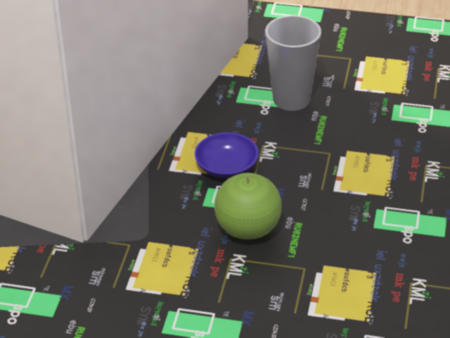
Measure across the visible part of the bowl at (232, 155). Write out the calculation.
Physical size ≈ 8.2 cm
Endpoints: (194, 155), (257, 155)
Size in the image = 257 − 194 = 63 px
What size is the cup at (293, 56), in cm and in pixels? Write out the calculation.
Physical size ≈ 12.8 cm
Endpoints: (293, 15), (293, 110)
Size in the image = 110 − 15 = 95 px
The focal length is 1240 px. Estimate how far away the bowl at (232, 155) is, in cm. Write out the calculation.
Depth = focal length × physical size ÷ size in the image = 1240 × 8.2 ÷ 63 = 161.4 cm
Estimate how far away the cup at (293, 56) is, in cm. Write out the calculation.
Depth = focal length × physical size ÷ size in the image = 1240 × 12.8 ÷ 95 = 167.1 cm
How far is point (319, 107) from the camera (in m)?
1.701
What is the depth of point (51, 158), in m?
1.435
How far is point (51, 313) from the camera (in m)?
1.421
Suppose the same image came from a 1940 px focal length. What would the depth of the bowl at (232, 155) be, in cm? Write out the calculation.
Depth = focal length × physical size ÷ size in the image = 1940 × 8.2 ÷ 63 = 252.5 cm
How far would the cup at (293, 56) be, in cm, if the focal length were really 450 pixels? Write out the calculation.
Depth = focal length × physical size ÷ size in the image = 450 × 12.8 ÷ 95 = 60.6 cm
